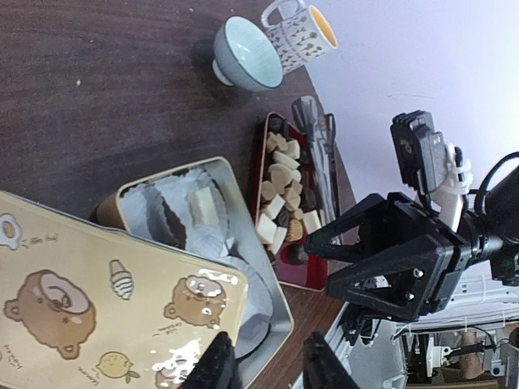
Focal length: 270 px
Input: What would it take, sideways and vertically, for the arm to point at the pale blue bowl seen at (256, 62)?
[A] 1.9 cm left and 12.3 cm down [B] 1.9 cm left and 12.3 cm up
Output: B
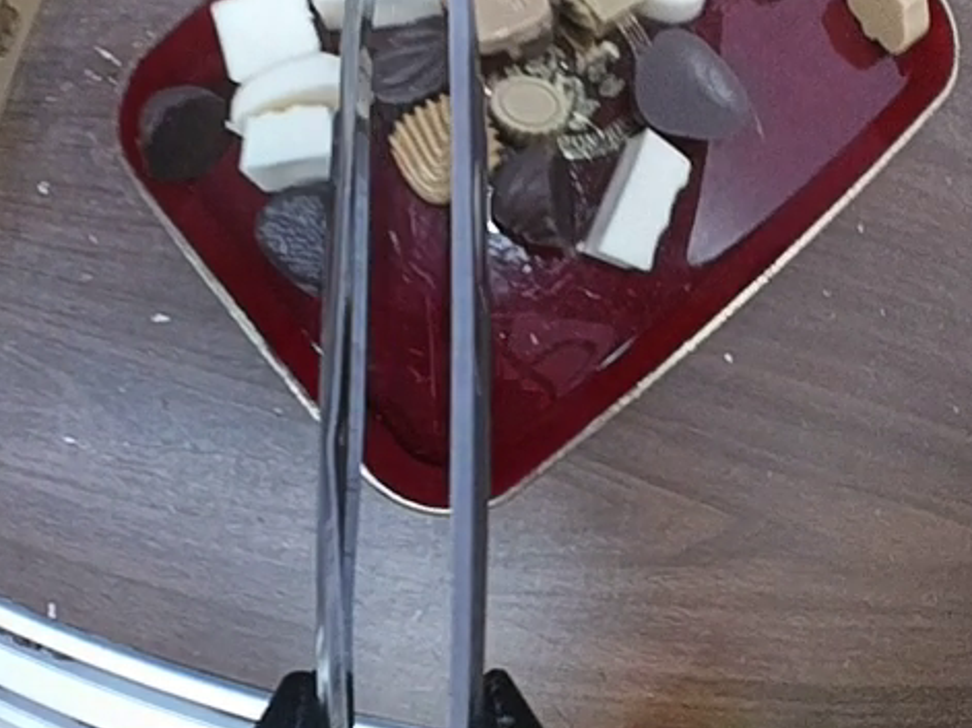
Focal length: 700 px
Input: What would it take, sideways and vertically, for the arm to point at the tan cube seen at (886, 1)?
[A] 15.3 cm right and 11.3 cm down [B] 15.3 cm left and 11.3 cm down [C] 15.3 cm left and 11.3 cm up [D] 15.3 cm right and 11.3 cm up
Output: D
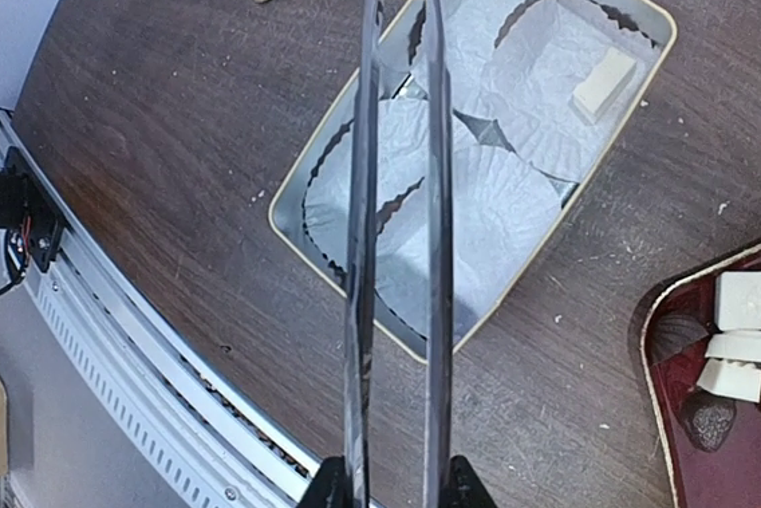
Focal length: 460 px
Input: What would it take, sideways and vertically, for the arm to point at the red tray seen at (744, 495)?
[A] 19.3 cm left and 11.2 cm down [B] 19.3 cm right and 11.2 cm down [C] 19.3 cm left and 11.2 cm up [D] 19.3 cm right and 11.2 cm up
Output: B
